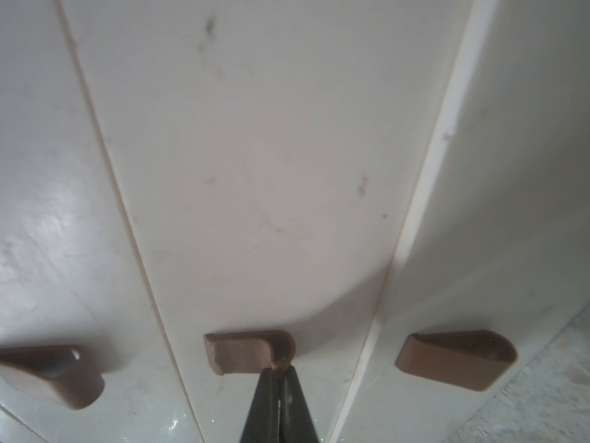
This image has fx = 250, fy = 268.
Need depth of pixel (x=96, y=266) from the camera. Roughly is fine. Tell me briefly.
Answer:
Pixel (x=96, y=266) appears at a camera distance of 3 in.
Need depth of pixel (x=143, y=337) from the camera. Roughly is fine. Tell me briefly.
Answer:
Pixel (x=143, y=337) appears at a camera distance of 3 in.
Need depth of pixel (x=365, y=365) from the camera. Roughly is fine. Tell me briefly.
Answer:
Pixel (x=365, y=365) appears at a camera distance of 4 in.
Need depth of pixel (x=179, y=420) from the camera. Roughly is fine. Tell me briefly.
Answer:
Pixel (x=179, y=420) appears at a camera distance of 5 in.
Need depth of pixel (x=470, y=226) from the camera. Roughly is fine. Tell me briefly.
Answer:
Pixel (x=470, y=226) appears at a camera distance of 3 in.
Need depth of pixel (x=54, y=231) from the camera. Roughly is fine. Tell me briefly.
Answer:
Pixel (x=54, y=231) appears at a camera distance of 2 in.
